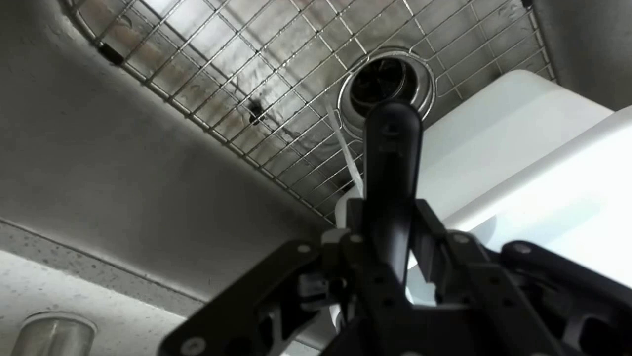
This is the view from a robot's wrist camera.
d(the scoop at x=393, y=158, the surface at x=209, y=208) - 264 millimetres.
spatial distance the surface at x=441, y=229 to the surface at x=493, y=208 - 207 millimetres.
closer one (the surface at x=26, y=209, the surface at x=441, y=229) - The surface at x=441, y=229.
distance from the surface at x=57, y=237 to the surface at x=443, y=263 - 234 millimetres.
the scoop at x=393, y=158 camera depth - 151 millimetres.
